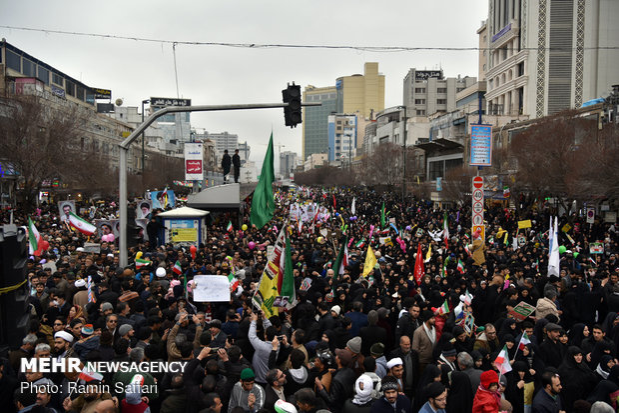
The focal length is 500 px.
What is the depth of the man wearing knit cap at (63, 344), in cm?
634.8
